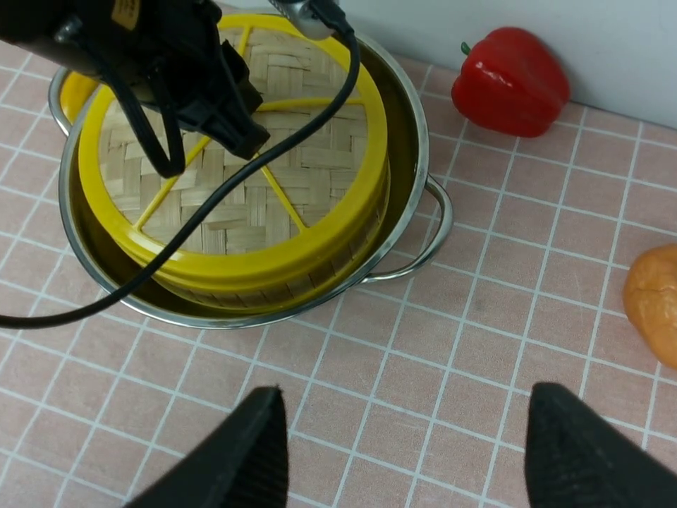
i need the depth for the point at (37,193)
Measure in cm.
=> 59.7 cm
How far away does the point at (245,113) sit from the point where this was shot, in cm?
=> 37.7 cm
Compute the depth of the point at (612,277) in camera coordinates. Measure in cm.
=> 48.7 cm
